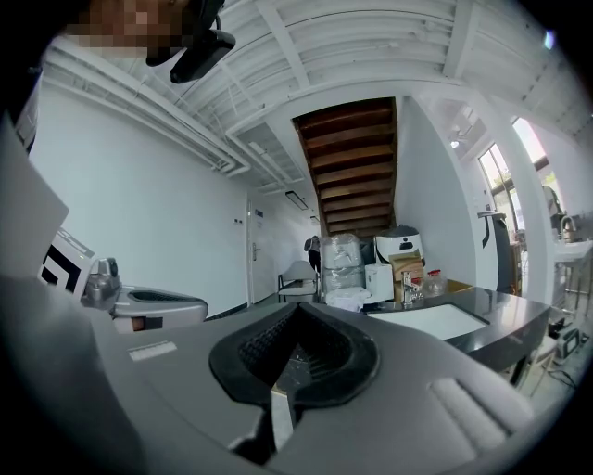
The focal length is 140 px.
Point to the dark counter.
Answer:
(505, 314)

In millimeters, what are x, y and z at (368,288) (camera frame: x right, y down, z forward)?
(768, 584, 1396)

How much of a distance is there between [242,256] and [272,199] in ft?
5.61

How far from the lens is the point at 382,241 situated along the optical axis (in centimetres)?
157.9

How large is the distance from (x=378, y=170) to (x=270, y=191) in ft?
7.35

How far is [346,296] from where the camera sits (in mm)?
660

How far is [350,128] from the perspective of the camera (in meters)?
1.51

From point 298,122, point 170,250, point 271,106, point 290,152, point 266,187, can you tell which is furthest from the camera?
point 266,187

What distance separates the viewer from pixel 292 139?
1.69m

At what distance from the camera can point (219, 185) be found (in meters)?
2.00

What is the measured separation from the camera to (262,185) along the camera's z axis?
9.839 ft

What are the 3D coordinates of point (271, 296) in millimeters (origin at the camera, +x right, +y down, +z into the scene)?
(-580, 1297, 2842)

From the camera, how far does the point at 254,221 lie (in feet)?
8.90

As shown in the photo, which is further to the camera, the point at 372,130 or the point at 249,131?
the point at 249,131

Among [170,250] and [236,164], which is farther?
[236,164]

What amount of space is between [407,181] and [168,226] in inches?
118.19

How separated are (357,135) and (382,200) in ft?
3.76

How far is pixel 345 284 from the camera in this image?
165.7 centimetres
